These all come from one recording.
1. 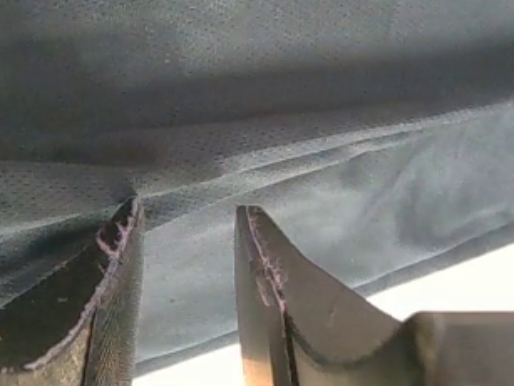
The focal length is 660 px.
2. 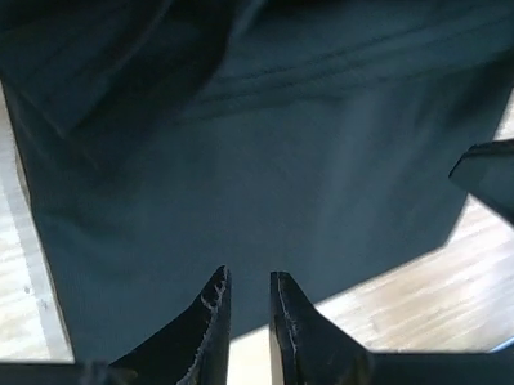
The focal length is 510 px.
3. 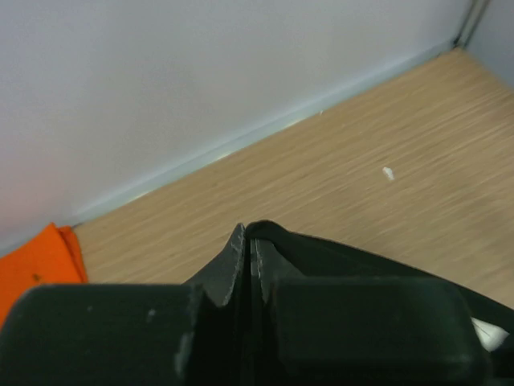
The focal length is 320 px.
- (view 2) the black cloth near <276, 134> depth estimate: 18.4 cm
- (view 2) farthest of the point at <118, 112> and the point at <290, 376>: the point at <118, 112>
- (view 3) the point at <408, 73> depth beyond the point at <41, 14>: 26.8 cm
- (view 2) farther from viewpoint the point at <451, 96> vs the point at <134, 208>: the point at <451, 96>
